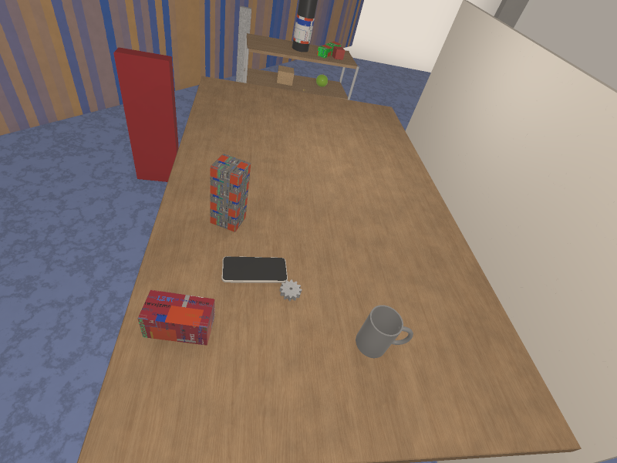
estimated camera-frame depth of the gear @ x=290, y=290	80 centimeters
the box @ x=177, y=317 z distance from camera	64 centimeters
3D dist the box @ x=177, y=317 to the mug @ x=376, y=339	39 centimeters
